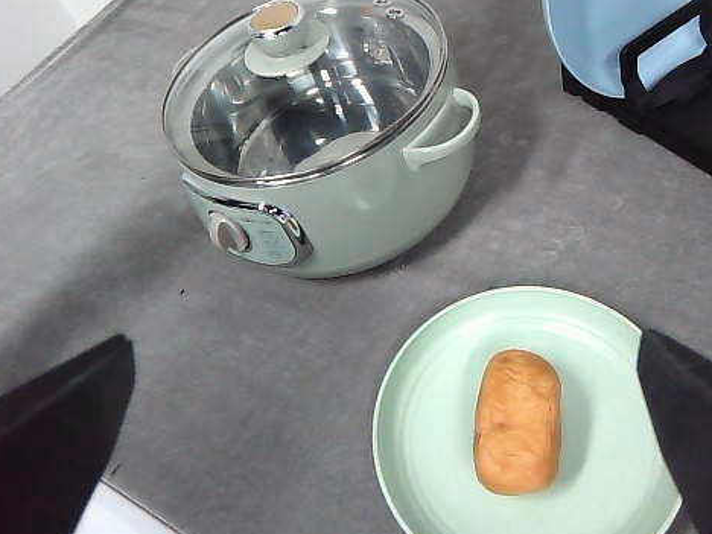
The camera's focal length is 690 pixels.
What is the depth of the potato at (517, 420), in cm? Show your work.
Actual size ~ 8.5 cm
Opposite edges: (517, 350), (517, 493)
Apparent size = 493 - 350 = 143 px
Depth = focal length * actual size / apparent size = 690 * 8.5 / 143 = 41.0 cm
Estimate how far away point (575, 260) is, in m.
0.540
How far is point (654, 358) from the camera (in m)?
0.115
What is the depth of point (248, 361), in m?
0.553
